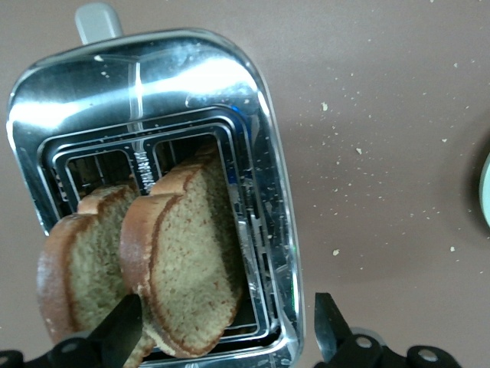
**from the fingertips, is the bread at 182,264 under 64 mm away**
yes

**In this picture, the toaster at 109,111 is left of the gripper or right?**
left

